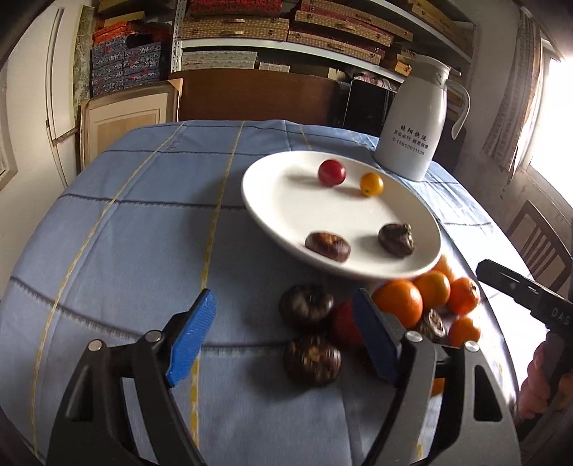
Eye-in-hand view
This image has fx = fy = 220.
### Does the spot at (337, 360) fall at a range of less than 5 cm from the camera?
No

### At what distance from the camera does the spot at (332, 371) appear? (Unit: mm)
Around 121 mm

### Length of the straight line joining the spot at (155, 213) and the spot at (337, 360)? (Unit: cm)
Around 24.0 cm

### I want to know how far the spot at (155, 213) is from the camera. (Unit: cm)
Around 23.0 cm

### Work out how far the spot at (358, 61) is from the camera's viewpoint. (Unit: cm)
Around 87.6 cm

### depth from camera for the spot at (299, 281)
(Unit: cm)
Around 19.6 cm

